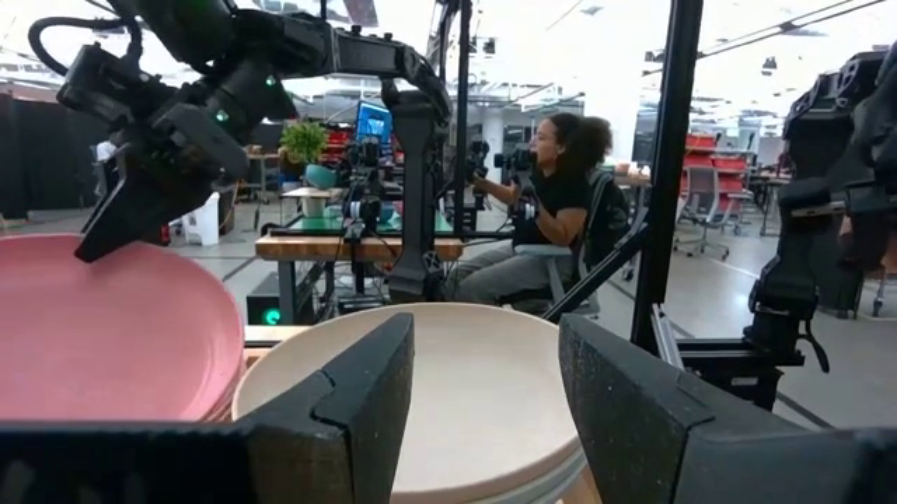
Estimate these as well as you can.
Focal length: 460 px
The side of the gripper that the pink plate near (122, 326) is on is the left.
The straight-line distance between the gripper tips and the beige plate near (491, 431) is 16.8cm.
The approach depth from the fingertips to the pink plate near (122, 326) is about 17.1cm.
